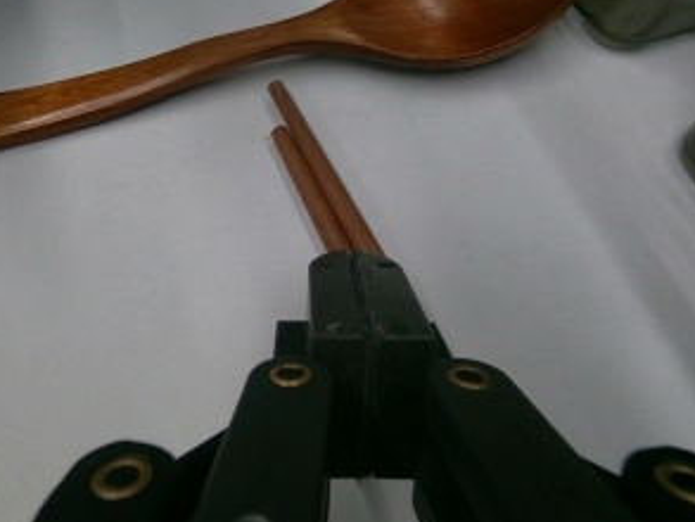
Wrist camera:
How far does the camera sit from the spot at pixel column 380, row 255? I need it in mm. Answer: around 112 mm
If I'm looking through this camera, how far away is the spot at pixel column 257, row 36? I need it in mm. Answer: around 133 mm
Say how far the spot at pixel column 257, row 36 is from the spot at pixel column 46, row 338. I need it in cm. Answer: around 9.0 cm
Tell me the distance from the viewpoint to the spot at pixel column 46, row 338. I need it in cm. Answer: around 10.5 cm
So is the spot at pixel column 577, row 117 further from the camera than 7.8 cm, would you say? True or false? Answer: true
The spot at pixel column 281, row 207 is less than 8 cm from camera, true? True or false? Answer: false
